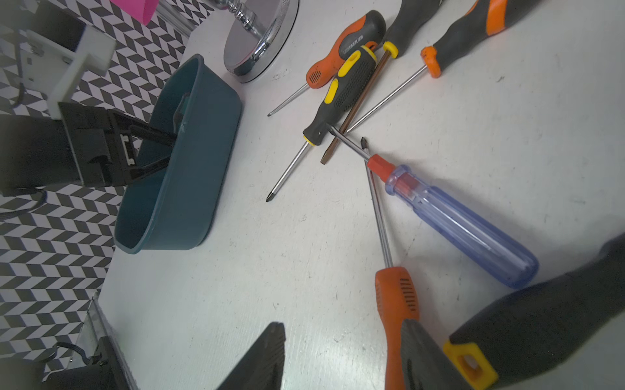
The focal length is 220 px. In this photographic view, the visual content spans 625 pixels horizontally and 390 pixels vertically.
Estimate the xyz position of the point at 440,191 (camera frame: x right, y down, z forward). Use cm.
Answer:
(6.0, -0.6, 11.6)

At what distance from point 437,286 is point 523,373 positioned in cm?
4.4

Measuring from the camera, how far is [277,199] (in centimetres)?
21.6

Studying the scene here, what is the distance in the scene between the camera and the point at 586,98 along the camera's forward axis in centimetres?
10.2

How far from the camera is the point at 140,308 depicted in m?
0.338

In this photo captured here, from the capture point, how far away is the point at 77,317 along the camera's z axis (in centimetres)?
47.9

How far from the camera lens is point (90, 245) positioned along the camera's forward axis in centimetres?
49.2

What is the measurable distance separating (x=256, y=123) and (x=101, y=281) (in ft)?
1.861

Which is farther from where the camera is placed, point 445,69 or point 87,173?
point 87,173

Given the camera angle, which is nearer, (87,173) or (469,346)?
(469,346)

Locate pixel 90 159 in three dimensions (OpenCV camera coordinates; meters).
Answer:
(-0.218, -0.038, 0.200)

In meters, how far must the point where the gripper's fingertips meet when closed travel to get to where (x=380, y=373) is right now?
0.058

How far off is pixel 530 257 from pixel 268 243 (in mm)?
183

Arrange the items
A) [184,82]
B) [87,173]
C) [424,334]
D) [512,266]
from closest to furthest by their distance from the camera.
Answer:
[424,334] < [512,266] < [87,173] < [184,82]

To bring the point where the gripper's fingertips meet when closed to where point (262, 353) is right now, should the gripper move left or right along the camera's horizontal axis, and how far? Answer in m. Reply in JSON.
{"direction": "left", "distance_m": 0.023}

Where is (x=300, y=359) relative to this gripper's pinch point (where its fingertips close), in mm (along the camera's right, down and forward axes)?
(-20, 55, 62)

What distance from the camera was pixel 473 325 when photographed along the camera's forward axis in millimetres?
93

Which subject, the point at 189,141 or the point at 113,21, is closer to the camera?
the point at 189,141

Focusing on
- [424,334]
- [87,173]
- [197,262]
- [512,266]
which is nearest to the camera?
[424,334]

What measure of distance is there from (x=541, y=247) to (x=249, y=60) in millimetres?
342

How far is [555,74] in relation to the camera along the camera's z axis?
11.1 centimetres

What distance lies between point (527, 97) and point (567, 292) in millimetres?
93

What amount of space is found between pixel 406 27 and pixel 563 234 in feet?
0.494

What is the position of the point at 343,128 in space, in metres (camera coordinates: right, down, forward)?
(0.013, -0.057, 0.179)

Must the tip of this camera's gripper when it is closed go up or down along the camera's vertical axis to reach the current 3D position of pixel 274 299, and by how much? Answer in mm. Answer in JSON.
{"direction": "down", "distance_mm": 27}

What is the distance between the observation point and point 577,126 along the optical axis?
101 millimetres

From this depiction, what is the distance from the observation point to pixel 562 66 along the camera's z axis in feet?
0.361
